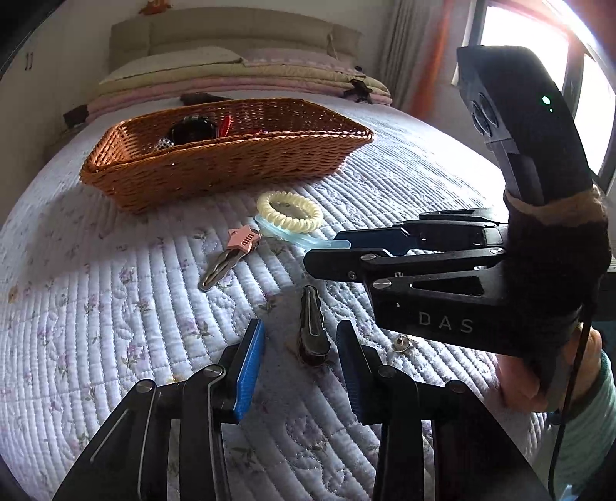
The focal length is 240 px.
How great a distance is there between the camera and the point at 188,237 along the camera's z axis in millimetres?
166

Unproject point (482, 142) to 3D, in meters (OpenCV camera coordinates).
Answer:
(1.373, -0.921, 1.250)

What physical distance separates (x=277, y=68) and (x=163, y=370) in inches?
50.90

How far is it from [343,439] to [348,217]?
0.580 ft

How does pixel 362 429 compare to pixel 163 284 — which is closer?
pixel 362 429

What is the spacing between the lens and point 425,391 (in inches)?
2.50

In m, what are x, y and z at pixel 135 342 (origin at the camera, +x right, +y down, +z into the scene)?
(-0.094, 0.044, 0.104)

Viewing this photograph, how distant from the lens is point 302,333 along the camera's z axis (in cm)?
12.1

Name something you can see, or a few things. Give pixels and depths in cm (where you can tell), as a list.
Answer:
- wicker basket [216,170]: 17.8 cm
- window [556,52]
- pale blue clip [293,235]: 17.2 cm
- cream spiral hair tie [290,211]
- dark snap clip [313,328]: 12.3 cm
- pink star clip [243,241]: 15.7 cm

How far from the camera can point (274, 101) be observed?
0.976 ft

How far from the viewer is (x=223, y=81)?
0.805m

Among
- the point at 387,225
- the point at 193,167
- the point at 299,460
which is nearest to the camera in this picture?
the point at 299,460

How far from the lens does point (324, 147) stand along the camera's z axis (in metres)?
0.201

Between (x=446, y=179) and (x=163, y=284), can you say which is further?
(x=446, y=179)

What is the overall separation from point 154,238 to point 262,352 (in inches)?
4.95

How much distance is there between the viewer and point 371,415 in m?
0.059

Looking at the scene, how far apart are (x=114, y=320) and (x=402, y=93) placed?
7.851 feet

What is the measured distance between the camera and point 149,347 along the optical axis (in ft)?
0.345
